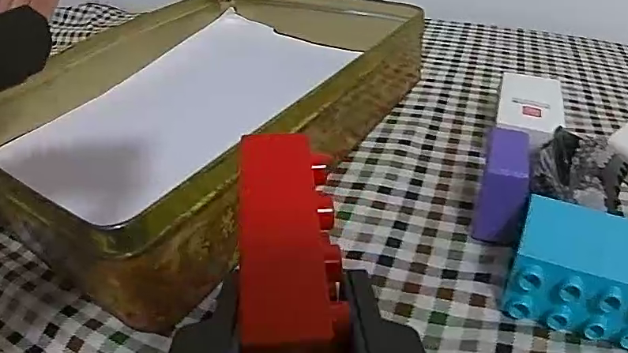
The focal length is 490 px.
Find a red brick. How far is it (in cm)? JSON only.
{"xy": [286, 247], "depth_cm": 10.6}
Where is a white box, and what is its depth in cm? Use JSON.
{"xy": [529, 103], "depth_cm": 22.1}
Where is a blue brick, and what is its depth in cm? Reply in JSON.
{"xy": [589, 271], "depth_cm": 12.4}
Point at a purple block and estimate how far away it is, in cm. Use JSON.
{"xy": [504, 185], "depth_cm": 16.1}
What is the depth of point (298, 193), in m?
0.12
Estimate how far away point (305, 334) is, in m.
0.09
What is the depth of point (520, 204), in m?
0.16
